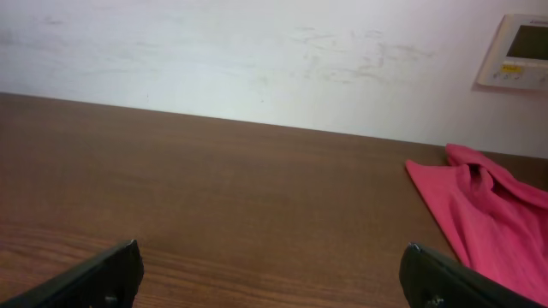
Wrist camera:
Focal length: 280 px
Now find how far point <72, 163> is from point <234, 251>. In cm, please. Answer: 31.8
How much distance separates the camera from point <333, 266>, in cm? Answer: 30.6
how far away is point <536, 89> from the camera in this shot
In cm, please. Answer: 53.0
Which of point <72, 163> and point <468, 281> is the camera farther from? Answer: point <72, 163>
Checking: how far is point <536, 89> from point <137, 273>, in cm? Answer: 72.5
Depth estimate for point <234, 251>, please. In cm, please. Answer: 31.3
Looking at this photo, what's the depth of point <137, 273>, in cm? Answer: 9.2
